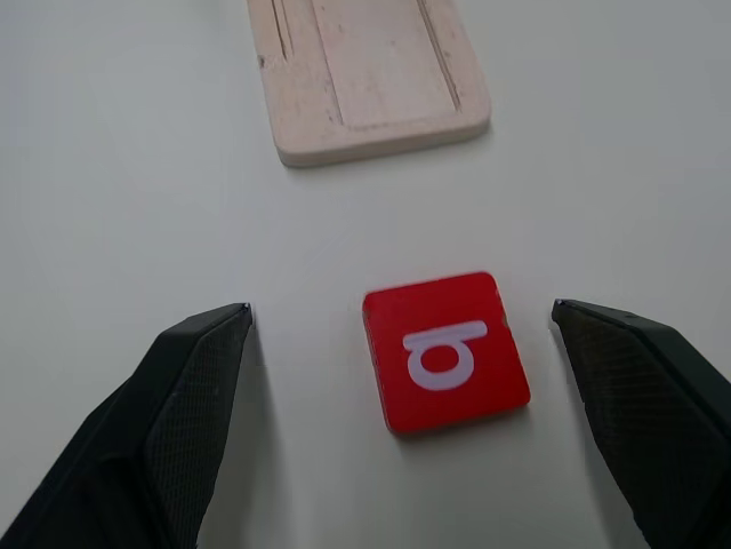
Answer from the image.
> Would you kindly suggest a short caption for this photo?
Gripper poised over a tabletop
> How far away does the pale wooden tray near 366,80 sit from the point where this was shot? Tell me briefly.
13.2 cm.
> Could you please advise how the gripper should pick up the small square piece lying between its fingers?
Please line the fingers up with two opposite sides of the piece, then close them gently before lifting.
> In this image, which is closer: point 323,359 or point 441,37? Answer in a sentence.
That would be point 323,359.
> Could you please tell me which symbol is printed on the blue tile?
The tile is actually red, and it bears a pale ring-shaped letter with a straight bar along one side.
